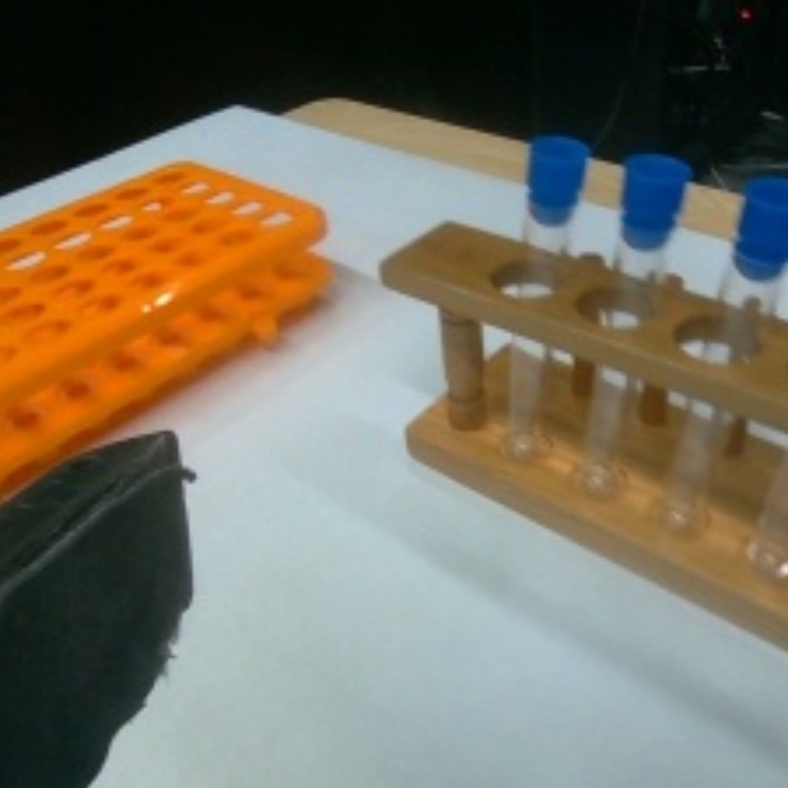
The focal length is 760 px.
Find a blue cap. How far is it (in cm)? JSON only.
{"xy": [558, 155], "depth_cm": 20.4}
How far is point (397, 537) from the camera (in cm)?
26.5
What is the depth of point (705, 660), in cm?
22.2
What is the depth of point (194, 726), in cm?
21.7
